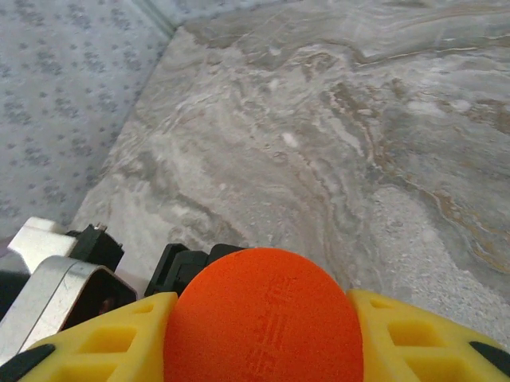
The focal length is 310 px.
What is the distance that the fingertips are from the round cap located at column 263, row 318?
Around 0.6in.
